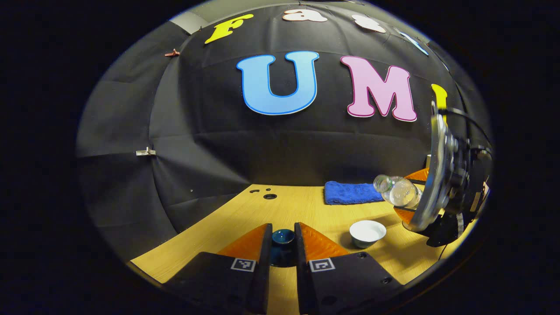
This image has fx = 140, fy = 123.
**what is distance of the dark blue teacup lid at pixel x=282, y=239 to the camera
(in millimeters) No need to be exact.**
The dark blue teacup lid at pixel x=282, y=239 lies at roughly 110 millimeters from the camera.

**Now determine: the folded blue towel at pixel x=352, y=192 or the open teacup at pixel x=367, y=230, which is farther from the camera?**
Between the folded blue towel at pixel x=352, y=192 and the open teacup at pixel x=367, y=230, the more distant from the lens is the folded blue towel.

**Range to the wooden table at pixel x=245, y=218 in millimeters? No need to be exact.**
The camera sees the wooden table at pixel x=245, y=218 at a depth of 386 millimeters.

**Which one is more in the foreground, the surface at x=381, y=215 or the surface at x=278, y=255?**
In the depth comparison of the surface at x=381, y=215 and the surface at x=278, y=255, the closer one is the surface at x=278, y=255.

